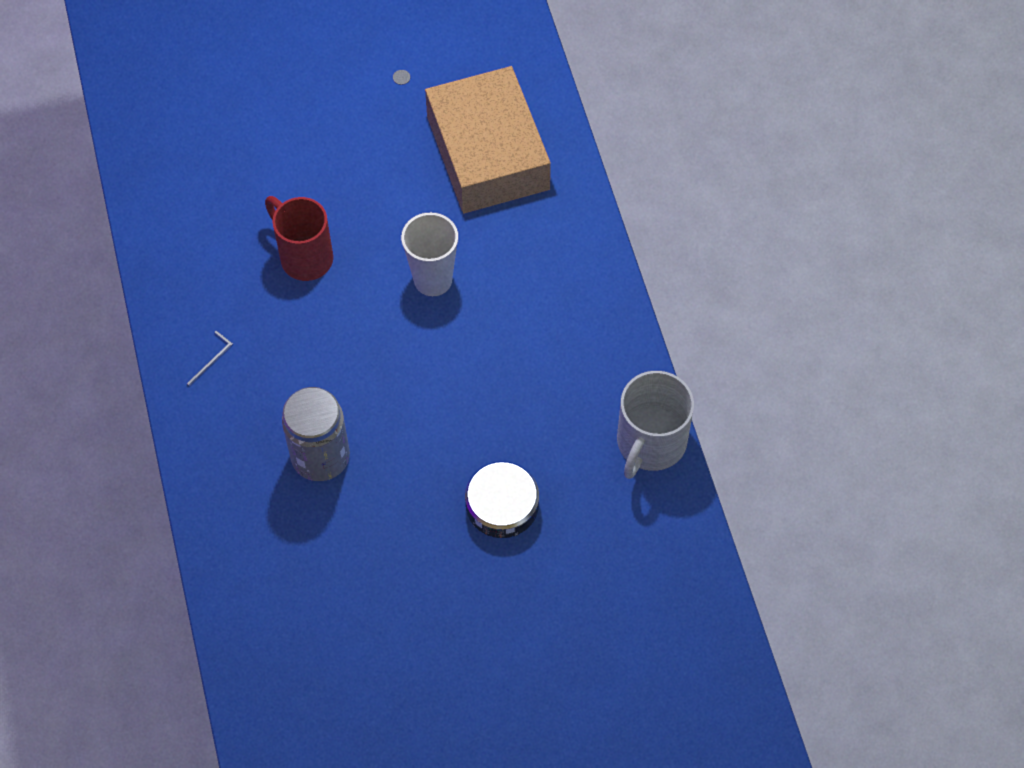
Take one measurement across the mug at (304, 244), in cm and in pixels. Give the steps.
True size ≈ 10.4 cm
Endpoints: (292, 198), (314, 279)
Apparent size = √((314 − 292)² + (279 − 198)²) = 84 px
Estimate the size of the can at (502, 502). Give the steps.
True size ≈ 8.9 cm
Endpoints: (502, 461), (502, 537)
Apparent size = 537 − 461 = 76 px
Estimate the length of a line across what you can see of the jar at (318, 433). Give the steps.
True size ≈ 6.7 cm
Endpoints: (286, 441), (344, 427)
Apparent size = √((344 − 286)² + (441 − 427)²) = 60 px
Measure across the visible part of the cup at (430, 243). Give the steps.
True size ≈ 10.4 cm
Endpoints: (430, 213), (430, 295)
Apparent size = 295 − 213 = 82 px
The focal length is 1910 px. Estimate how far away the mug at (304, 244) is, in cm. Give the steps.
Distance from the camera = focal length × true size ÷ apparent size = 1910 × 10.4 ÷ 84 = 236.5 cm
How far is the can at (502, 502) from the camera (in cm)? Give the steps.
Distance from the camera = focal length × true size ÷ apparent size = 1910 × 8.9 ÷ 76 = 223.7 cm
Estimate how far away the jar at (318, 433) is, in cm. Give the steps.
Distance from the camera = focal length × true size ÷ apparent size = 1910 × 6.7 ÷ 60 = 213.3 cm
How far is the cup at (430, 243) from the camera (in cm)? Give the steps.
Distance from the camera = focal length × true size ÷ apparent size = 1910 × 10.4 ÷ 82 = 242.2 cm
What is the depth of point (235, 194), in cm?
241.0
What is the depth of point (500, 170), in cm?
235.2
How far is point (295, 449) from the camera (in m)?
2.160
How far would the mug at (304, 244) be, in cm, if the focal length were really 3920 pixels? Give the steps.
Distance from the camera = focal length × true size ÷ apparent size = 3920 × 10.4 ÷ 84 = 485.3 cm
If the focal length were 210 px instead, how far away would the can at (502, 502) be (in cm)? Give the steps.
Distance from the camera = focal length × true size ÷ apparent size = 210 × 8.9 ÷ 76 = 24.6 cm
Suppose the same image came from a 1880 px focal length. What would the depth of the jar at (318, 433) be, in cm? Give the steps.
Distance from the camera = focal length × true size ÷ apparent size = 1880 × 6.7 ÷ 60 = 209.9 cm
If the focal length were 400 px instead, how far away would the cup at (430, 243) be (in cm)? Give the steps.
Distance from the camera = focal length × true size ÷ apparent size = 400 × 10.4 ÷ 82 = 50.7 cm
